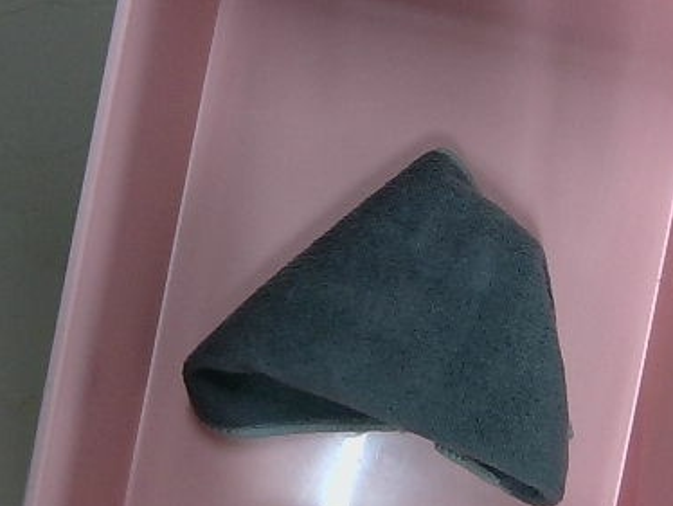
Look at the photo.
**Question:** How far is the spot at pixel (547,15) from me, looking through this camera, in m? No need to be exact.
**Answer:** 0.38 meters

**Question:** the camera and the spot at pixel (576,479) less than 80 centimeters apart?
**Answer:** yep

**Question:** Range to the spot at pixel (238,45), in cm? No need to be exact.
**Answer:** 38 centimeters

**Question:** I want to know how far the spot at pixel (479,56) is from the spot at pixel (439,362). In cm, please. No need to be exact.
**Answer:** 14 centimeters

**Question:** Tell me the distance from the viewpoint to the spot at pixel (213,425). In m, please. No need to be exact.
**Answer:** 0.38 meters

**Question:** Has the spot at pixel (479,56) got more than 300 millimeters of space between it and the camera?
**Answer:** yep

